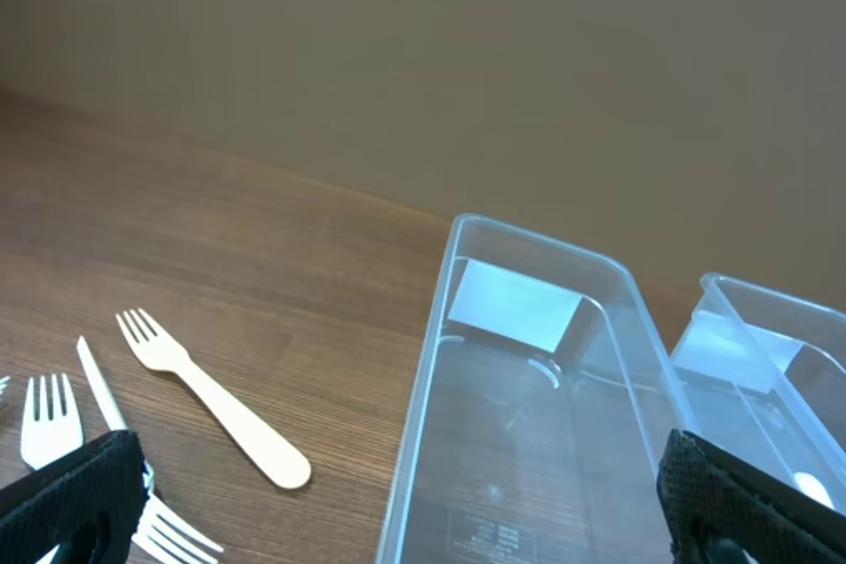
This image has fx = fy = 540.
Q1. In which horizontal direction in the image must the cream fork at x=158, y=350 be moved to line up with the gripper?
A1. right

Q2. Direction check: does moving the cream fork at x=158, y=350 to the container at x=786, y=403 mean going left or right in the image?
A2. right

